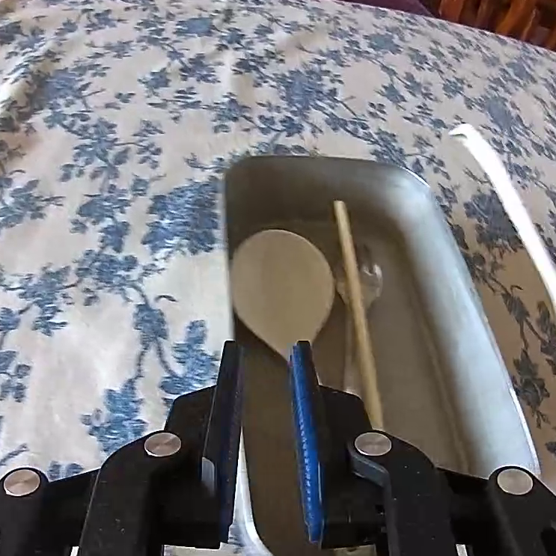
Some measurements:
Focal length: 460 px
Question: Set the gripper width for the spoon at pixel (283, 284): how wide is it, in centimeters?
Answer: 6.0 centimeters.

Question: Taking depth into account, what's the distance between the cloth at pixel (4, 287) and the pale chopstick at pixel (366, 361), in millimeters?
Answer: 205 millimeters.

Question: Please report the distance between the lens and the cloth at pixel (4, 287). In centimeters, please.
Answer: 23.5 centimeters.

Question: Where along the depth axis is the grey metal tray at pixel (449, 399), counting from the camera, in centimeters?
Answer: 22.3 centimeters.

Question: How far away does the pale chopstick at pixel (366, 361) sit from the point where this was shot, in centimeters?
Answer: 22.4 centimeters.

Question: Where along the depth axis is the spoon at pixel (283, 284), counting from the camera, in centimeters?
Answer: 23.7 centimeters.

